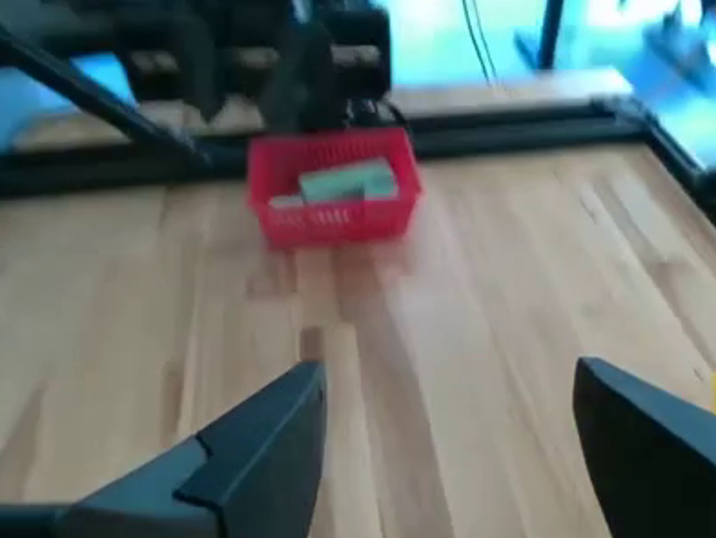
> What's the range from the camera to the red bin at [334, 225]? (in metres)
About 0.54 metres
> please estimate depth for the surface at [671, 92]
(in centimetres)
About 255 centimetres
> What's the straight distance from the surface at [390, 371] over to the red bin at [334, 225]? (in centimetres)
About 15 centimetres
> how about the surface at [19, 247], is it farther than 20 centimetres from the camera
Yes
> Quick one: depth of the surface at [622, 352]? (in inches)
About 18 inches
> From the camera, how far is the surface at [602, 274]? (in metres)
About 0.52 metres
